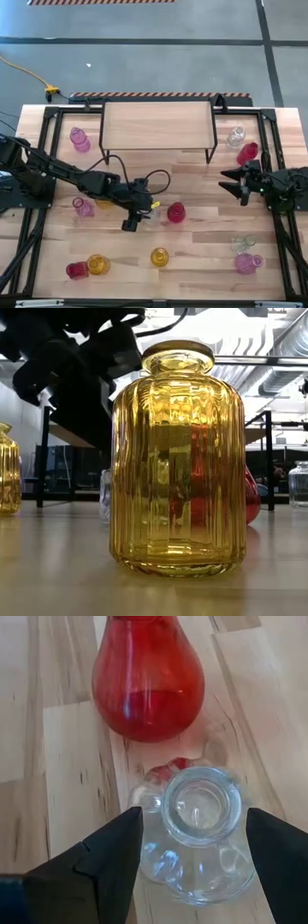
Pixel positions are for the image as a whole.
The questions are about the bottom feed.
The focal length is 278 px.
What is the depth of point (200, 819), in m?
0.136
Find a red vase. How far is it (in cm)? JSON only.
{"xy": [147, 679], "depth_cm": 13.5}
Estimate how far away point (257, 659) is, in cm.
21.3
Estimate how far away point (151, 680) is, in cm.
13.6
